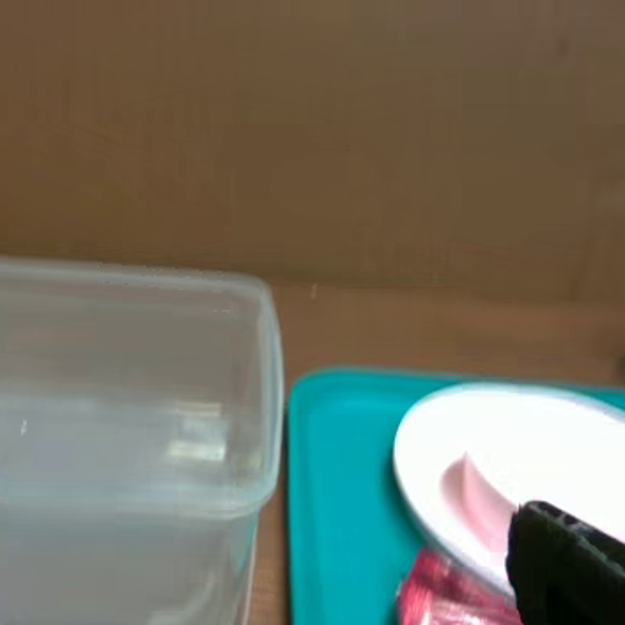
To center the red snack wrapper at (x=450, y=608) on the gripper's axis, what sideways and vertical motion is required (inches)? 3.8 in to the right, 6.3 in down.
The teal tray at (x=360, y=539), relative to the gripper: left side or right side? Right.
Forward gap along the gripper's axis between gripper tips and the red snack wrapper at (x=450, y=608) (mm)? 106 mm.
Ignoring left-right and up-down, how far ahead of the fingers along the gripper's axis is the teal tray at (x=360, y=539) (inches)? 6.3 in.
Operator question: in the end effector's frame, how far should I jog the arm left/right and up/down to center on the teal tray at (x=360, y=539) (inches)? 2.7 in to the right, 6.9 in down.
